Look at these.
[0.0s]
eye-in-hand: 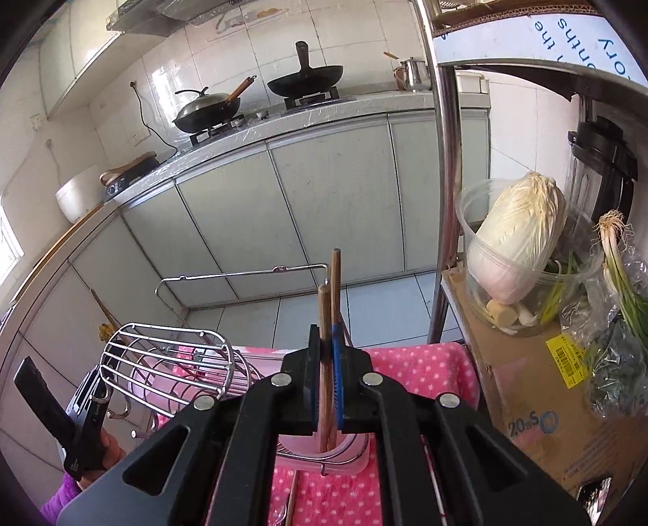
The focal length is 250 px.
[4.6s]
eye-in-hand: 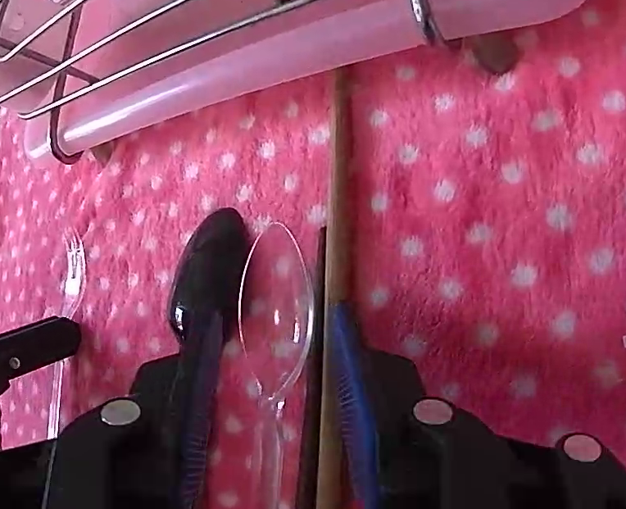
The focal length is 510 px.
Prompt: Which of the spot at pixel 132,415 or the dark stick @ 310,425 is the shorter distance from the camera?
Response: The spot at pixel 132,415

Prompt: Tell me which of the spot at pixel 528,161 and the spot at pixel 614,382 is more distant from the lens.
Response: The spot at pixel 528,161

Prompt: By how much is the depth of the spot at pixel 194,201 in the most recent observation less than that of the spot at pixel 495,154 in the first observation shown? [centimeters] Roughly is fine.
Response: 48 cm

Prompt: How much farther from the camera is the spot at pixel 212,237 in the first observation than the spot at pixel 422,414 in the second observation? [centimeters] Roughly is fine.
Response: 87 cm

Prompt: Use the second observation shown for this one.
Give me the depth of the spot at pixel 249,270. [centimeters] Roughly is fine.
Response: 17 cm

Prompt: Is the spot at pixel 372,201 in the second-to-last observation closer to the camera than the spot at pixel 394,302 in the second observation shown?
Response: No

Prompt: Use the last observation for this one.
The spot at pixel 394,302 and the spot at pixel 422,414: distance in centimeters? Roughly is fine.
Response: 6 cm

